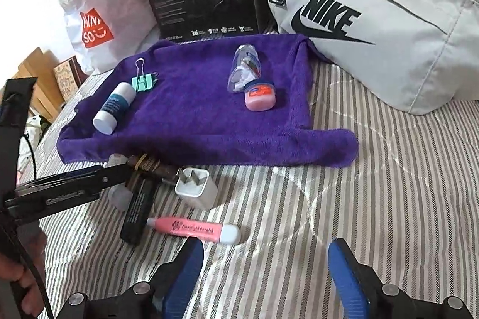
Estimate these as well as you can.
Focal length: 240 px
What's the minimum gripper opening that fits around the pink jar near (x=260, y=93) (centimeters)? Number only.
3.3
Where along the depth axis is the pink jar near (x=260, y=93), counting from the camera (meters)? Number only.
0.245
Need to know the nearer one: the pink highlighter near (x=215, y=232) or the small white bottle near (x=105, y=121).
pink highlighter
